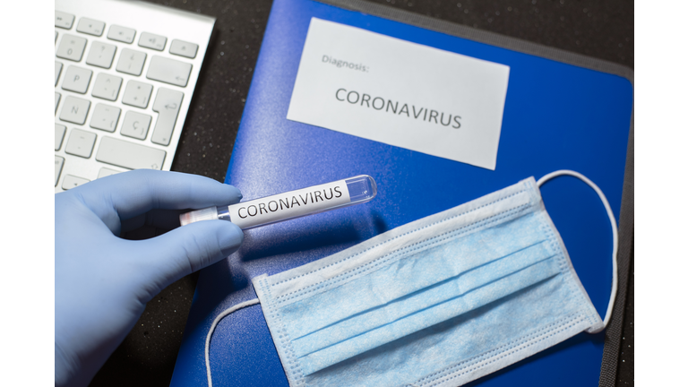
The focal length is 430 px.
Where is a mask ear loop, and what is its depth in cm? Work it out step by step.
Location: (613, 236)
Opposite edges: (575, 171), (606, 327)
Size in the image = √((606 - 575)² + (327 - 171)²) = 159 px
Real size ≈ 9.8 cm
Distance = focal length × real size / size in the image = 430 × 9.8 / 159 = 26.5 cm
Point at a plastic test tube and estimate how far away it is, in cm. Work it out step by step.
Location: (290, 203)
Opposite edges: (183, 223), (376, 187)
Size in the image = √((376 - 183)² + (223 - 187)²) = 196 px
Real size ≈ 10.4 cm
Distance = focal length × real size / size in the image = 430 × 10.4 / 196 = 22.8 cm
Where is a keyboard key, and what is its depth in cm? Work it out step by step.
Location: (129, 154)
Opposite edges: (98, 149), (164, 160)
Size in the image = √((164 - 98)² + (160 - 149)²) = 67 px
Real size ≈ 3.9 cm
Distance = focal length × real size / size in the image = 430 × 3.9 / 67 = 25.0 cm
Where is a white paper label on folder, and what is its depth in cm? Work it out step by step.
Location: (399, 93)
Opposite edges: (299, 66), (500, 120)
Size in the image = √((500 - 299)² + (120 - 66)²) = 208 px
Real size ≈ 13.1 cm
Distance = focal length × real size / size in the image = 430 × 13.1 / 208 = 27.1 cm
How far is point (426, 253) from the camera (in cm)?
24.7
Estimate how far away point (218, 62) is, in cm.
28.8
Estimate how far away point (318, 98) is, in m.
0.267
